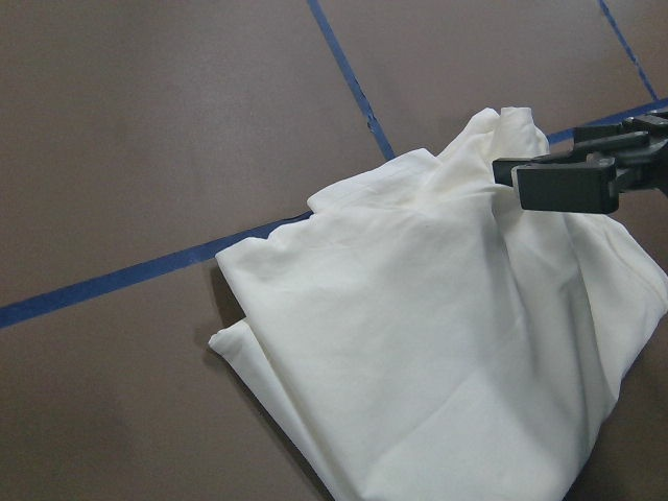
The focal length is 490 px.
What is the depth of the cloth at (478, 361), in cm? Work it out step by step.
Actual size ≈ 25.8 cm
Endpoints: (335, 184), (574, 478)
Apparent size = √((574 − 335)² + (478 − 184)²) = 379 px
Depth = focal length × actual size / apparent size = 490 × 25.8 / 379 = 33.4 cm
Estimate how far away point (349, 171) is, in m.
0.349
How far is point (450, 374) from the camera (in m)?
0.313
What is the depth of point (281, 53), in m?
0.357
